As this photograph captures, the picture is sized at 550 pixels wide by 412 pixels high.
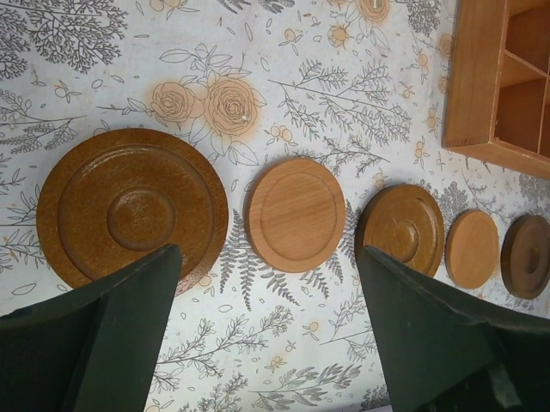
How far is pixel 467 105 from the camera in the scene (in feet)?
1.064

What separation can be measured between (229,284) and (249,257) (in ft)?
0.081

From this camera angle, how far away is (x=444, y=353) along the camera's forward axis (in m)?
0.077

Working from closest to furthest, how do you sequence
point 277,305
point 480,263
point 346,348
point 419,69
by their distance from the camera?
point 277,305, point 346,348, point 419,69, point 480,263

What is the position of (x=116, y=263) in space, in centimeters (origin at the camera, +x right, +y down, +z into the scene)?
(-9.6, 3.1, 19.9)

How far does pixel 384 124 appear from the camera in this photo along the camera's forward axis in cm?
30.6

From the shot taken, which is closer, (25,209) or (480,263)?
(25,209)

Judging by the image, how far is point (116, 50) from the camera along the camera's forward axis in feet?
0.660

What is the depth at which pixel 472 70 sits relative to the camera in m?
0.323

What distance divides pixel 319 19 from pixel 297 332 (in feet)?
0.838

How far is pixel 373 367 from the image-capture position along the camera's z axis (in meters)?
0.317

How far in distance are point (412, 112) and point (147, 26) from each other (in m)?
0.243

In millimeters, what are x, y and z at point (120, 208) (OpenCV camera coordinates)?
(-94, -1, 200)

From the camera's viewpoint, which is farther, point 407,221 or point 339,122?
point 407,221

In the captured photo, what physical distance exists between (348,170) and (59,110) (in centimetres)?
21.2

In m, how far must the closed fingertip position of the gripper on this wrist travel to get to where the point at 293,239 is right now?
0.112

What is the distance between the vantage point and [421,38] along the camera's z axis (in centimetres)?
32.3

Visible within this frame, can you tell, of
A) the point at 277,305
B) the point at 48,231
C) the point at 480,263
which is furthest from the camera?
the point at 480,263

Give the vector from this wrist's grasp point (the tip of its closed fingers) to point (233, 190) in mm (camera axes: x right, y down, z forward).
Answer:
(-28, -33, 92)

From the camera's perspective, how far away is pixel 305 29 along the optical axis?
0.262 m

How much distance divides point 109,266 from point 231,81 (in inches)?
5.80

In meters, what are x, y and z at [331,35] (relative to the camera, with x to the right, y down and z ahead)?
(0.045, -0.144, 0.273)

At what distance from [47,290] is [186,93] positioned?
0.484 feet

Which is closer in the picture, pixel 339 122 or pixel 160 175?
pixel 160 175

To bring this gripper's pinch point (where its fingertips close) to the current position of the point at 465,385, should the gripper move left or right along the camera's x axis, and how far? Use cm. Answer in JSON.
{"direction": "right", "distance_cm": 4.3}

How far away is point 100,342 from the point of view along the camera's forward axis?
8.2 centimetres

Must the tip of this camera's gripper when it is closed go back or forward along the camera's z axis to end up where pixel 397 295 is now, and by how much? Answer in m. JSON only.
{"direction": "back", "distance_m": 0.044}
